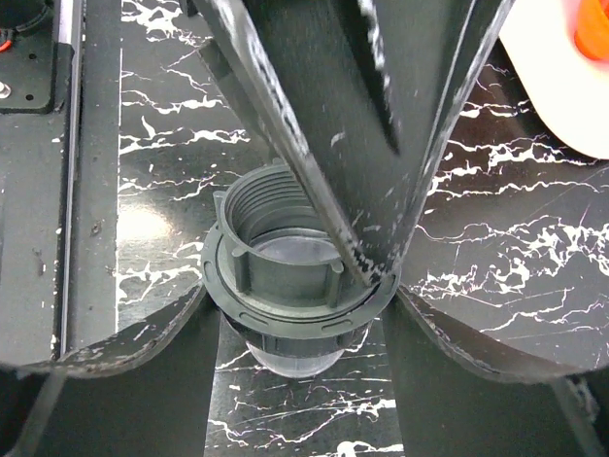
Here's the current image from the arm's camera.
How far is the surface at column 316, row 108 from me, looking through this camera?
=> Maybe 7.3 centimeters.
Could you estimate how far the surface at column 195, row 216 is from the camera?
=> The surface at column 195, row 216 sits about 33.4 centimeters away.
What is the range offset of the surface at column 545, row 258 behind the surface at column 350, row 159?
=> The surface at column 545, row 258 sits 31.3 centimeters further back.
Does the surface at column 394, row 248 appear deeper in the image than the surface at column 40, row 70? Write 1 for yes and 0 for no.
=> 0
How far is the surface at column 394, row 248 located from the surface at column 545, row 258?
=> Somewhere around 37.5 centimeters.
